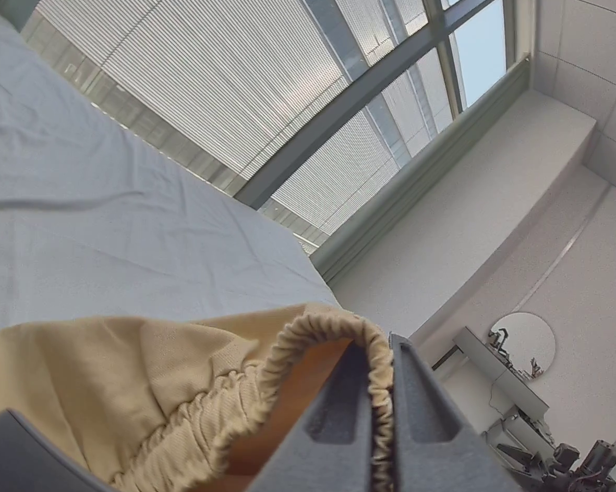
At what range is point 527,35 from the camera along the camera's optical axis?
1.374 m

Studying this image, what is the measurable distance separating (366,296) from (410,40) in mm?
1907

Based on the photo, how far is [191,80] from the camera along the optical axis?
1040 mm

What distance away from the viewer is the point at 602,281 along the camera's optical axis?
5.332 feet

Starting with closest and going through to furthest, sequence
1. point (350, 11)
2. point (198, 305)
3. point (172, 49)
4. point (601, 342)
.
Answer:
point (198, 305) < point (172, 49) < point (350, 11) < point (601, 342)

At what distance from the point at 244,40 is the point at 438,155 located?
1.608 m

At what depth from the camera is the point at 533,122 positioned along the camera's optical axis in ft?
5.760

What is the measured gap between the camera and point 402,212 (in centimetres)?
215.2

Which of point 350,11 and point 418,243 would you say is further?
point 418,243

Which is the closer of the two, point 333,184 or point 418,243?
point 333,184

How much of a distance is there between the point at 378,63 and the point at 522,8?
1532mm

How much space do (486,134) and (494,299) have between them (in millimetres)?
1631

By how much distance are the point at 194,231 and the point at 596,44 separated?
2.739 m

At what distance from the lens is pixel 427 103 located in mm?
1689

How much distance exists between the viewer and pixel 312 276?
1479mm

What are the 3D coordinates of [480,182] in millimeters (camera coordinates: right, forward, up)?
(1441, 1926, 507)

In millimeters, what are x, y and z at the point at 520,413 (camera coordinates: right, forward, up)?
(1575, 1597, -1456)

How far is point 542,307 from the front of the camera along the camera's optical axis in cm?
194.3

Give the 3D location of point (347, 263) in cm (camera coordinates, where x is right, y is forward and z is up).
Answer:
(31.7, 221.5, -15.0)

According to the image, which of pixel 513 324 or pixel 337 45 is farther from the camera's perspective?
pixel 513 324

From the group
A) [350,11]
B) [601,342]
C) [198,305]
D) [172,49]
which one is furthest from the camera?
[601,342]

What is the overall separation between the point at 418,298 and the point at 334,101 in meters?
1.532

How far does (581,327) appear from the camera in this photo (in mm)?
1678
